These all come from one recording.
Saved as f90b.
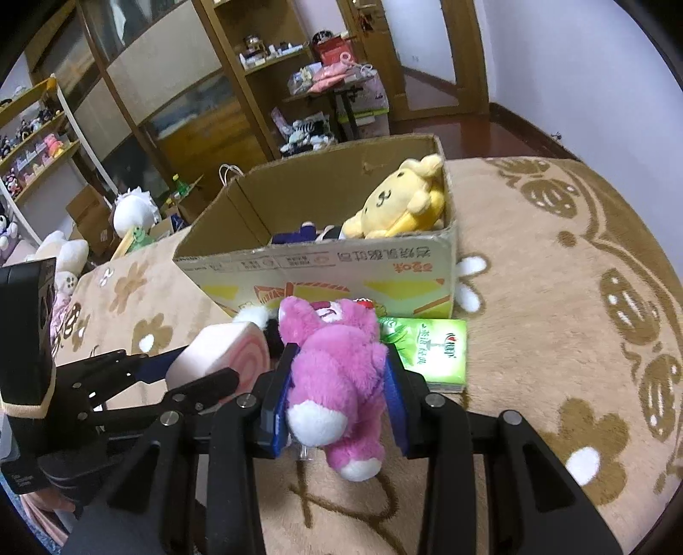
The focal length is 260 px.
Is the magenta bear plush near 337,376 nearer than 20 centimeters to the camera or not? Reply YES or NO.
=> YES
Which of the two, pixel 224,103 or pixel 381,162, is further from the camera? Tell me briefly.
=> I'd go with pixel 224,103.
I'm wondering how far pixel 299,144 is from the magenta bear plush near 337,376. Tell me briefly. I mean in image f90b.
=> Close to 129.8 centimeters.
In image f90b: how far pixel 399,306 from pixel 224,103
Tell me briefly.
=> About 143.5 centimeters, straight-line.
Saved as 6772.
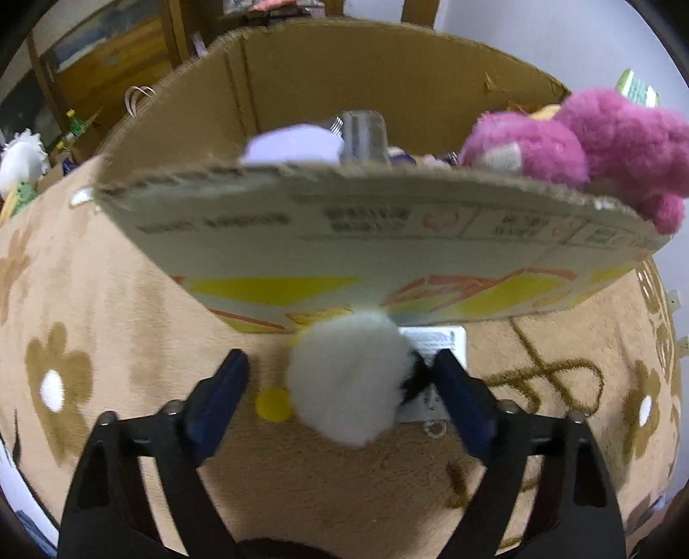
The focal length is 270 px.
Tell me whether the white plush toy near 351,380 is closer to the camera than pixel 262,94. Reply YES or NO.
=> YES
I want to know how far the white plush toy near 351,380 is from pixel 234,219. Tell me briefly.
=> Approximately 6.8 centimeters.
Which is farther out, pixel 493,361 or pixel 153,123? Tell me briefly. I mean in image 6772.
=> Pixel 493,361.
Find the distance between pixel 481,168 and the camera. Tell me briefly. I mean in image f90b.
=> Roughly 32.9 centimeters from the viewpoint.
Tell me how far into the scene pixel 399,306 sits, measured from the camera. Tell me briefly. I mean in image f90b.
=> Approximately 19.8 centimeters.
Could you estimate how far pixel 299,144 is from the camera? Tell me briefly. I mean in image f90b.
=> Maybe 115.6 centimeters.
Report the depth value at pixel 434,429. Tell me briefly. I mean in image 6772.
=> Its depth is about 11.6 centimeters.
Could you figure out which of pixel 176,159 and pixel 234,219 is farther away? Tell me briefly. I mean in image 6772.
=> Pixel 176,159, by depth.
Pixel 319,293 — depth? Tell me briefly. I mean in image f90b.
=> About 20.4 centimeters.
